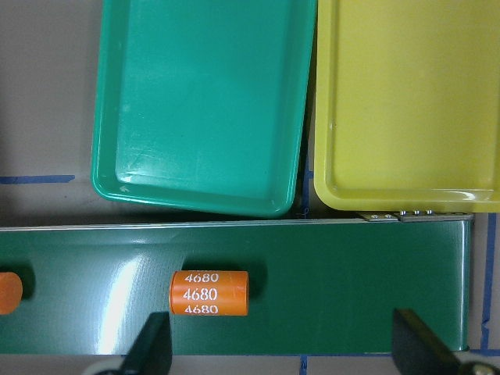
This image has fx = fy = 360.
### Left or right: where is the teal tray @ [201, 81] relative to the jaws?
Easy: left.

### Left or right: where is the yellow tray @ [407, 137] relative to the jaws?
Easy: right.

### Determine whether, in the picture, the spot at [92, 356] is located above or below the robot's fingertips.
In the picture, the spot at [92, 356] is below the robot's fingertips.

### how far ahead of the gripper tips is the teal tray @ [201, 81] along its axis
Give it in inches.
Roughly 12.4 in ahead of the tips.

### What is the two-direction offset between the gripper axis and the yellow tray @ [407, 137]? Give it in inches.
Go 7.1 in right and 3.4 in up.

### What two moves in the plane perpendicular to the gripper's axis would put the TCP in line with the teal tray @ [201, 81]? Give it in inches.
It's 3.0 in left and 6.2 in up.

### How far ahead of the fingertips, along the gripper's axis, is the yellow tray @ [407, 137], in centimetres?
The yellow tray @ [407, 137]: 30.4 cm.

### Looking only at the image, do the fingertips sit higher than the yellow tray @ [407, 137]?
No.

